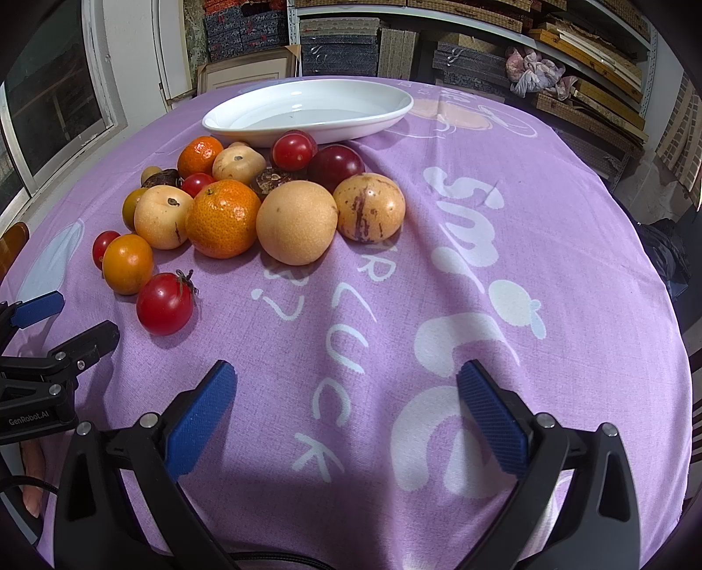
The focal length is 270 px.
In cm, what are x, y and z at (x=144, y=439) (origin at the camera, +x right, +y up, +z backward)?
(-5.7, -4.3, -5.1)

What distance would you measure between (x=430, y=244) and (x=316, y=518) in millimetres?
147

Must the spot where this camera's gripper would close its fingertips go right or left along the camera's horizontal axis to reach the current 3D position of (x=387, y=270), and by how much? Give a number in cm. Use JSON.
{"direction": "right", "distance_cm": 2.2}

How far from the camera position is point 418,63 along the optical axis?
0.97 meters

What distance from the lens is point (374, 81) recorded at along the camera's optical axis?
486mm

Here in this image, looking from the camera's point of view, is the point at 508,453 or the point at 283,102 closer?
the point at 508,453

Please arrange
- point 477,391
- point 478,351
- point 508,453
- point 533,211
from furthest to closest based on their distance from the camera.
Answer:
point 533,211, point 478,351, point 477,391, point 508,453

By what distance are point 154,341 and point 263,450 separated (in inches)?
3.40

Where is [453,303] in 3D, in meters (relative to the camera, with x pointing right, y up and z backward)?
(0.054, -0.007, -0.129)

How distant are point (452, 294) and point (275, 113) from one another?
0.34 m

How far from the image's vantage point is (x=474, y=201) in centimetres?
19.2

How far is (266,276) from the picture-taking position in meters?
0.15

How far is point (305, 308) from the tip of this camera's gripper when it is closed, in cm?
3.5

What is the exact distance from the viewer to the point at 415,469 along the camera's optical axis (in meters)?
0.09

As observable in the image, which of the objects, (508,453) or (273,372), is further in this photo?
(273,372)

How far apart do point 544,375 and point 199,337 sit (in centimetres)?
18.3

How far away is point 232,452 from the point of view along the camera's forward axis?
0.301 feet

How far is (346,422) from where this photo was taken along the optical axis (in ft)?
0.31

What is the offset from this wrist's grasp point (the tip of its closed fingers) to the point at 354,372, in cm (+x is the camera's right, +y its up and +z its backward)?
(0.2, 0.4, 2.9)

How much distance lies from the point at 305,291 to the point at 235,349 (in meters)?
0.05

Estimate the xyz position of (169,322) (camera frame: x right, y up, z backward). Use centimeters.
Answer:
(-8.6, -1.7, -11.0)

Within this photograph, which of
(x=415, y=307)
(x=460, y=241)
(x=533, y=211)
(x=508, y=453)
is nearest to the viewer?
(x=508, y=453)

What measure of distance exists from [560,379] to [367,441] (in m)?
0.11

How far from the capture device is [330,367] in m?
0.11

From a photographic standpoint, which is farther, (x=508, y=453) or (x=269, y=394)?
(x=269, y=394)

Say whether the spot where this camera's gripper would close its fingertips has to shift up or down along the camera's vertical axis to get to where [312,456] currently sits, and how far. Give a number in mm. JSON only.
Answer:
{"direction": "down", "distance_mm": 31}

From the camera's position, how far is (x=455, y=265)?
13.4cm
